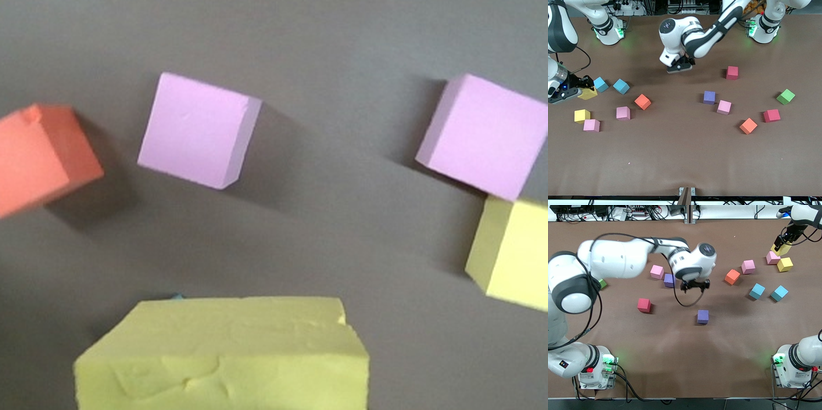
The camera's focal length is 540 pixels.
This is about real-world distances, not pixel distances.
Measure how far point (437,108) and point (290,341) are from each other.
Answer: About 29.5 cm.
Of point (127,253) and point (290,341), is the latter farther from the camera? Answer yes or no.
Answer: no
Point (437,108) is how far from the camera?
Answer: Maybe 37.6 cm.
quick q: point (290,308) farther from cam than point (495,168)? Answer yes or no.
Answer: no
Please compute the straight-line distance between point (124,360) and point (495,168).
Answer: They're about 28.2 cm apart.
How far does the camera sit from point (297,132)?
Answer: Close to 39.8 cm.
